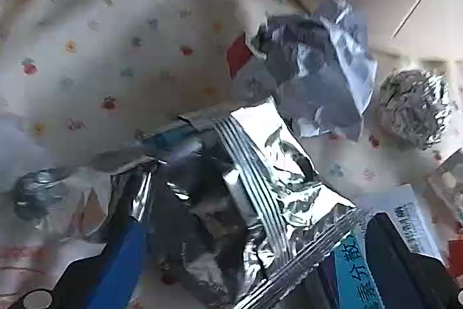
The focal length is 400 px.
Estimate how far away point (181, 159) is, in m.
0.127
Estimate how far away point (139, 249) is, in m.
0.103
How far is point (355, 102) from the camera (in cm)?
16.3
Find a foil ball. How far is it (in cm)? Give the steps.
Position in the image: (415, 97)
Edge pixels: (410, 143), (417, 68)
Span in the image = sqrt((417 - 410)**2 + (143 - 68)**2) = 75 px
Real span ~ 4.3 cm
Distance = focal length * real span / span in the image = 400 * 4.3 / 75 = 22.9 cm
